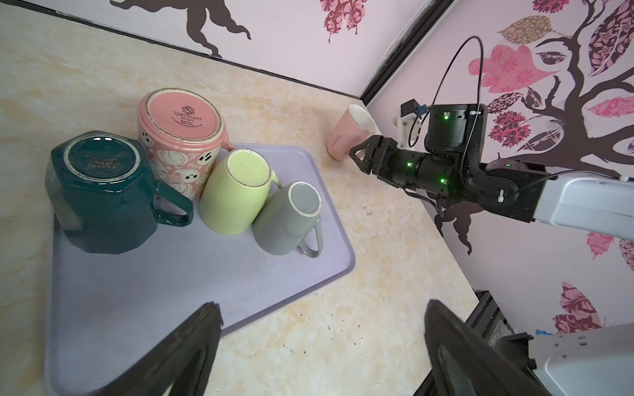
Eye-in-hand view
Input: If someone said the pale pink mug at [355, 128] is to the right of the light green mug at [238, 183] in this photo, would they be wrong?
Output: No.
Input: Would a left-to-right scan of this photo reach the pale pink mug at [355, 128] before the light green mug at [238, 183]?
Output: No.
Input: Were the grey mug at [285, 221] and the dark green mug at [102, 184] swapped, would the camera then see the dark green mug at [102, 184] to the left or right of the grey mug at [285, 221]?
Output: Right.
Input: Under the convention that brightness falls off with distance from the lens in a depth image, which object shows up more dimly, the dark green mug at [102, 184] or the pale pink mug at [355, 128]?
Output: The pale pink mug.
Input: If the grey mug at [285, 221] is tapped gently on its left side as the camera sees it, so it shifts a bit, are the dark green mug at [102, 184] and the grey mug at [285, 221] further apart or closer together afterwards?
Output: Further apart.
